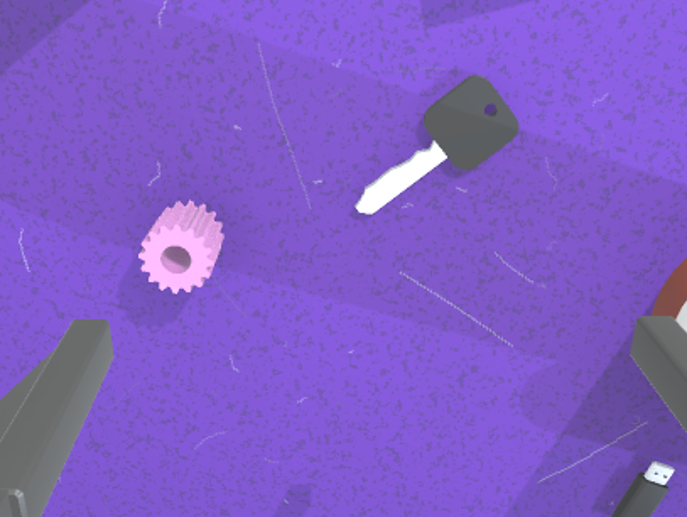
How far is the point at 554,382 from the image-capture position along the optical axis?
0.261 meters

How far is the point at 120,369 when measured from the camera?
258 mm

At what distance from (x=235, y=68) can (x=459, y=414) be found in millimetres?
142

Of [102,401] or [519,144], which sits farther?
[102,401]

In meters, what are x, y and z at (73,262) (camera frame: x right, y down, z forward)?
(-0.089, 0.001, 0.243)

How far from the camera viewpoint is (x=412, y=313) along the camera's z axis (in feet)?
0.822

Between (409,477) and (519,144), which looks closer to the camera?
(519,144)

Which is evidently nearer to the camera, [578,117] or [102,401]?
[578,117]

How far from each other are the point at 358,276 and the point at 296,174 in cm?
4.0

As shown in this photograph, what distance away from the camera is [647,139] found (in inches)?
8.98

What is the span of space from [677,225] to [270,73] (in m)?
0.136

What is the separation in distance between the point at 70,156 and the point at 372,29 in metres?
0.101

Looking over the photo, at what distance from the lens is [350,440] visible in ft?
0.887

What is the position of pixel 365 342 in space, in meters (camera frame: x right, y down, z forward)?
(0.007, 0.028, 0.255)

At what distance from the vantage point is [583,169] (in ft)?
0.760

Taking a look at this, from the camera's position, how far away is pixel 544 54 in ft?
0.715

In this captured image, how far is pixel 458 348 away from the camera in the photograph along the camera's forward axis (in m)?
0.256
